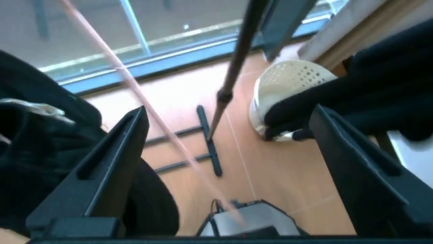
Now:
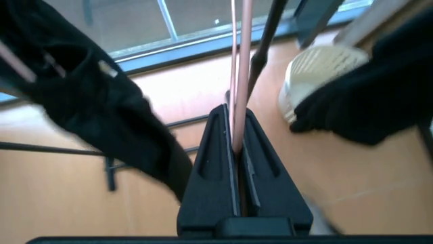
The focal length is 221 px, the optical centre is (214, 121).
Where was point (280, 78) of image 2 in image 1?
[249, 91]
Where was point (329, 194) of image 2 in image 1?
[302, 201]
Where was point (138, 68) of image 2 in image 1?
[105, 85]
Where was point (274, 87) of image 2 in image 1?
[245, 99]
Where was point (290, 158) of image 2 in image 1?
[264, 168]
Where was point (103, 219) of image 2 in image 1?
out of view
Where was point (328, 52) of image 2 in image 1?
[293, 66]
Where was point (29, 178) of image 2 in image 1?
out of view
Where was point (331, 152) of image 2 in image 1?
[302, 160]
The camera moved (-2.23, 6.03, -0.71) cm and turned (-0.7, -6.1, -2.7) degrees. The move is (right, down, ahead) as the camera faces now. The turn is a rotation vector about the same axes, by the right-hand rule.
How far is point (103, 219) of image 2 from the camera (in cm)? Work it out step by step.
Match in image 1: out of view, so can't triangulate
Depth by eye ~ 109.9 cm
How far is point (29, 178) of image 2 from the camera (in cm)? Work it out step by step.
Match in image 1: out of view, so can't triangulate
Depth by eye ~ 115.2 cm
